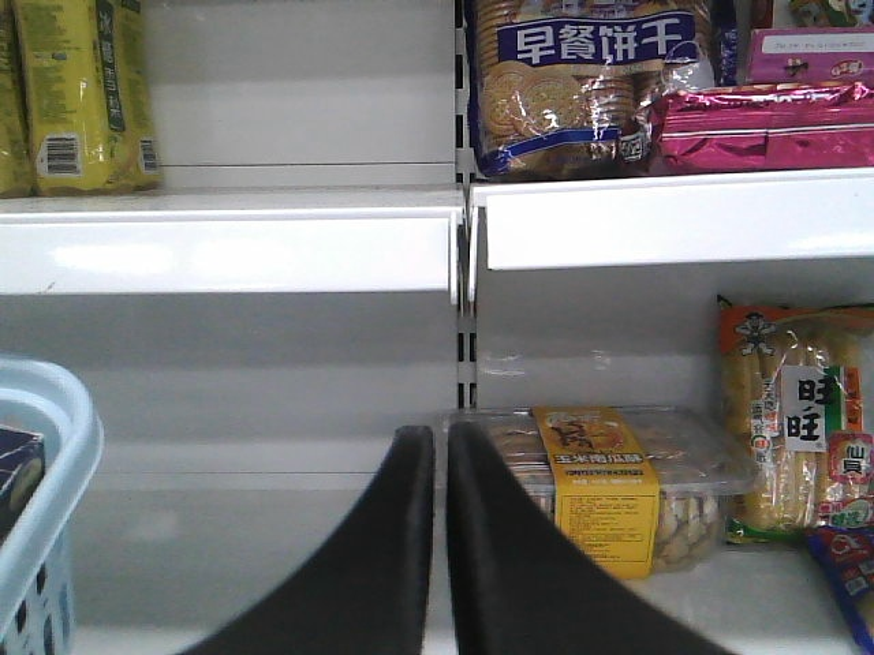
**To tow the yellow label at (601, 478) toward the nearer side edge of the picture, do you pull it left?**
No.

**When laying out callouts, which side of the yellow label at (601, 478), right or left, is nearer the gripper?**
Left.

